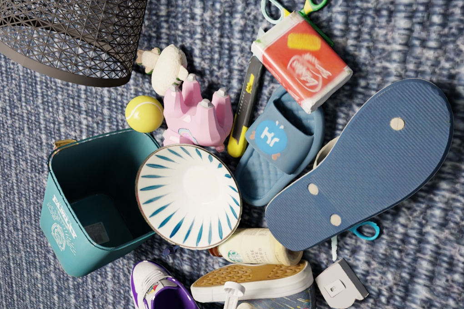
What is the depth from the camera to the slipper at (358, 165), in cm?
53.5
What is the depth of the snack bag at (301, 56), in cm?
53.1
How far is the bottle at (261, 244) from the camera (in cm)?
66.0
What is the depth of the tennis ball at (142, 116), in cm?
73.3
